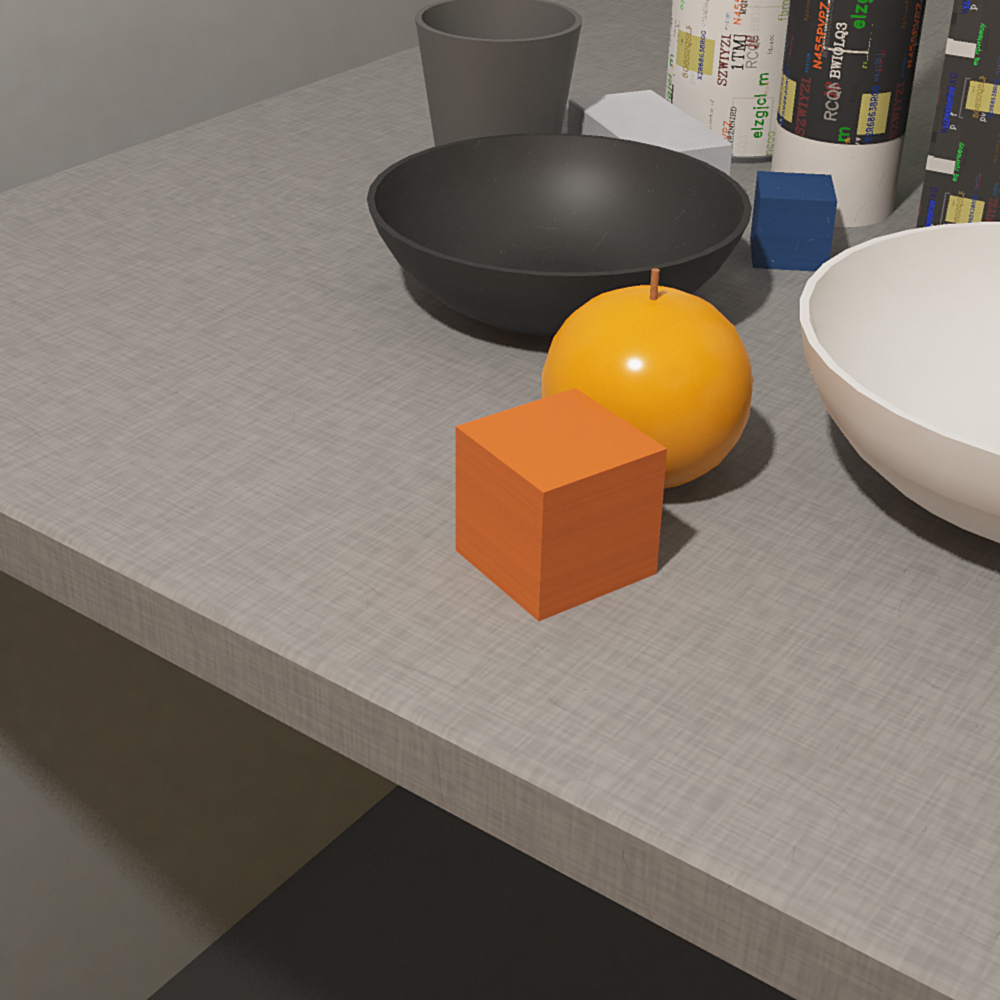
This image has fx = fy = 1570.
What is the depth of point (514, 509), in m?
0.463
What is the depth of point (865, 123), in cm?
71.0
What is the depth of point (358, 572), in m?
0.491
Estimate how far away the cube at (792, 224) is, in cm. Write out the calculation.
Physical size ≈ 4.4 cm
Edges: (790, 269), (796, 173)
Size in pixels = sqrt((796 - 790)^2 + (269 - 173)^2) = 96 px
Distance from the camera = focal length * physical size / size in pixels = 1570 * 4.4 / 96 = 72.0 cm
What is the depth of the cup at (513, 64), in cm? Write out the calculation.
Physical size ≈ 7.0 cm
Edges: (424, 75), (574, 58)
Size in pixels = sqrt((574 - 424)^2 + (75 - 58)^2) = 151 px
Distance from the camera = focal length * physical size / size in pixels = 1570 * 7.0 / 151 = 72.8 cm
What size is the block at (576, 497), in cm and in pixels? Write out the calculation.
Physical size ≈ 7.1 cm
Edges: (455, 536), (664, 470)
Size in pixels = sqrt((664 - 455)^2 + (536 - 470)^2) = 219 px
